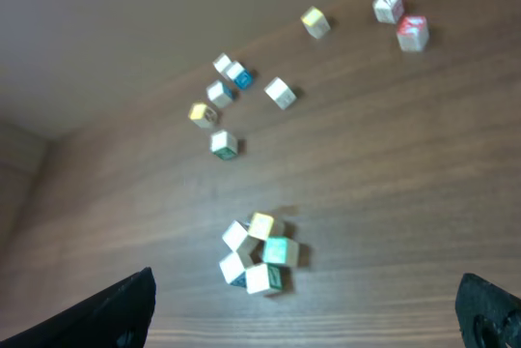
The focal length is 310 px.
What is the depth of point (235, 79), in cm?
55.9
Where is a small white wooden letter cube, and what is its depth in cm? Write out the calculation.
Position in the image: (264, 283)
Edge pixels: (246, 278), (281, 278)
Span in pixels = 281 - 246 = 35 px
Actual span ~ 4.1 cm
Distance from the camera = focal length * actual span / span in pixels = 310 * 4.1 / 35 = 36.3 cm
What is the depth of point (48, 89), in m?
0.730
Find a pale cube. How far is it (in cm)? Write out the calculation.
Position in the image: (282, 249)
Edge pixels: (265, 248), (298, 254)
Span in pixels = sqrt((298 - 265)**2 + (254 - 248)**2) = 34 px
Actual span ~ 4.0 cm
Distance from the camera = focal length * actual span / span in pixels = 310 * 4.0 / 34 = 36.5 cm
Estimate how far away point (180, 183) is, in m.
0.549
